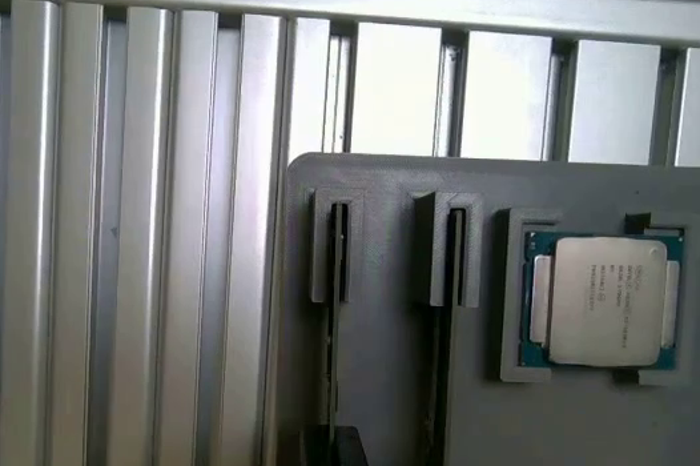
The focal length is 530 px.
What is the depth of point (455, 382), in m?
0.184
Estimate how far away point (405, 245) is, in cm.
18.1
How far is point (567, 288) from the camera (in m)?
0.169
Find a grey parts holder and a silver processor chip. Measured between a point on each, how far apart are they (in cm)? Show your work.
Grey parts holder: at (611, 452), depth ≈ 18.6 cm
Silver processor chip: at (608, 293), depth ≈ 16.9 cm
Gap across the image ≈ 5.8 cm
Depth gap = 18.6 − 16.9 = 1.7 cm
Straight-line distance = √(gap across the image² + depth gap²) = √(5.8² + 1.7²) = 6.0 cm
